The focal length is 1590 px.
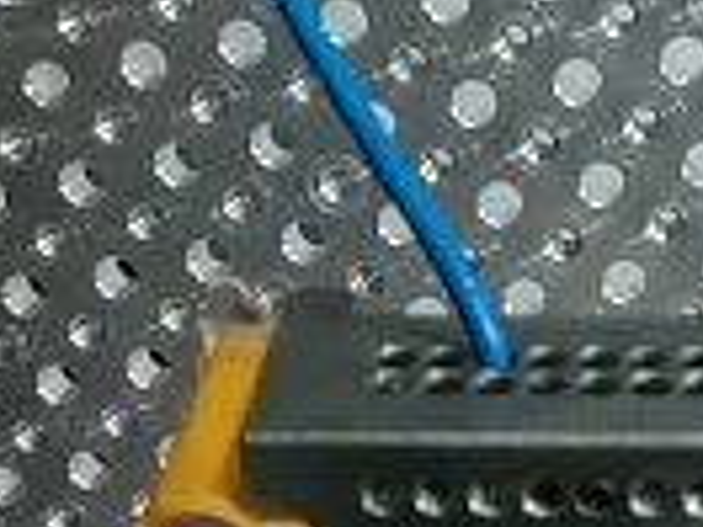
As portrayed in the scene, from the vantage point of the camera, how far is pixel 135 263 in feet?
1.072

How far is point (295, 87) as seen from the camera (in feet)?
1.004

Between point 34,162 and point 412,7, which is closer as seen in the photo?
point 412,7

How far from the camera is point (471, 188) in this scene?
305 mm

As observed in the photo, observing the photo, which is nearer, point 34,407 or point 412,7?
point 412,7

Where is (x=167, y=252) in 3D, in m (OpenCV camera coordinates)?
(-0.036, -0.002, 0.324)

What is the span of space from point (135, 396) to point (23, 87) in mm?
67

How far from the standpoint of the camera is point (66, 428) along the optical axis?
0.344 meters

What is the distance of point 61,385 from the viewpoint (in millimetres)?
343

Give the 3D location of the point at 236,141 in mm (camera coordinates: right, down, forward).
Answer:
(-22, -24, 312)

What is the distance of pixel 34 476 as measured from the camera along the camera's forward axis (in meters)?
0.350

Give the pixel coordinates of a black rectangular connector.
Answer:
[535,428]

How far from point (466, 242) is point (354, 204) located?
23 millimetres

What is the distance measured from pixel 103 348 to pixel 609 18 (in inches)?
4.92

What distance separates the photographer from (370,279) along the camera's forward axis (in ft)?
1.041

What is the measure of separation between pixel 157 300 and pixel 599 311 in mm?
90

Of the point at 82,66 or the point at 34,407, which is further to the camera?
the point at 34,407

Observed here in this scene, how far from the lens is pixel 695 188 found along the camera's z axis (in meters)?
0.294
